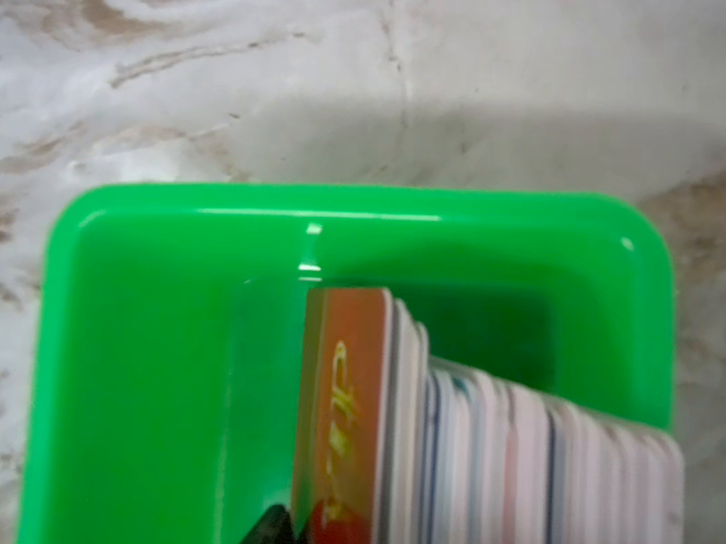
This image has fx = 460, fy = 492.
In terms of distance to the camera, between pixel (x=22, y=13) and pixel (x=237, y=114) the larger belongs to pixel (x=22, y=13).
In terms of distance to the camera, between pixel (x=61, y=200) and pixel (x=431, y=94) the larger belongs to pixel (x=61, y=200).
The range from the camera to pixel (x=138, y=173) is 13.1 centimetres.
Relative to the camera, pixel (x=355, y=121) sits at a depth of 11.5 centimetres.
The Euclidean distance from pixel (x=355, y=121) to pixel (x=431, y=94) measures 1.9 centimetres.
The estimated depth of pixel (x=258, y=57) from the camera is 12.3 centimetres.
